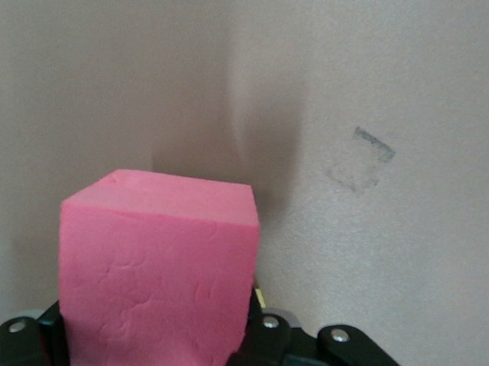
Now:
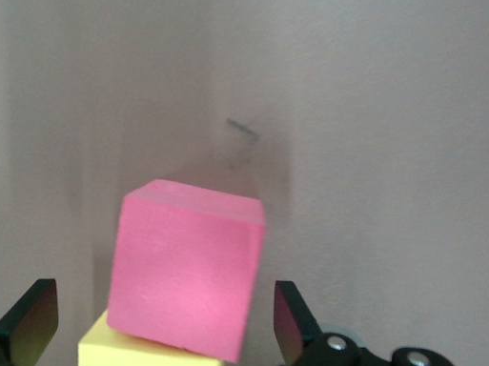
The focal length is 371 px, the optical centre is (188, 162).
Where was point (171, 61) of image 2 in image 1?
[289, 46]
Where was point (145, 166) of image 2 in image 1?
[242, 179]
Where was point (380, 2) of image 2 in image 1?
out of view
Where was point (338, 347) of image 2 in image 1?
on the gripper
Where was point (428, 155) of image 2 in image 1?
out of view
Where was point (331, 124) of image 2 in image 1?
out of view
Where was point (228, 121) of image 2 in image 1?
[357, 131]
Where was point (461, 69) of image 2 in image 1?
out of view
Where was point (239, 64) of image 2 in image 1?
[383, 56]
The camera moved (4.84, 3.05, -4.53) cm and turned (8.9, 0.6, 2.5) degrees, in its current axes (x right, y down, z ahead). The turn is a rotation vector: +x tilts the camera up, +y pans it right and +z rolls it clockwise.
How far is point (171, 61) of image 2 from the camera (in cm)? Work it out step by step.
Match in image 1: (289, 46)
Lens distortion: small
With the camera's turn undone = (289, 46) rotated by (-8.9, -0.6, -2.5) degrees = (278, 103)
Disparity in x = 278 - 171 = 107 px
Pixels from centre = 278 - 188 = 90 px
Depth = (focal length × move right - pixels from centre × move ahead) / disparity = (371 × 4.84 - 90 × (-4.53)) / 107 = (1795.64 - (-407.7)) / 107 = 2203.34 / 107 = 20.6 cm
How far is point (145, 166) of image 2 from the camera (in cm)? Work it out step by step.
Match in image 1: (242, 179)
Lens distortion: small
With the camera's turn undone = (242, 179) rotated by (-8.9, -0.6, -2.5) degrees = (241, 235)
Disparity in x = 241 - 145 = 96 px
Pixels from centre = 241 - 188 = 53 px
Depth = (focal length × move right - pixels from centre × move ahead) / disparity = (371 × 4.84 - 53 × (-4.53)) / 96 = (1795.64 - (-240.09)) / 96 = 2035.73 / 96 = 21.2 cm
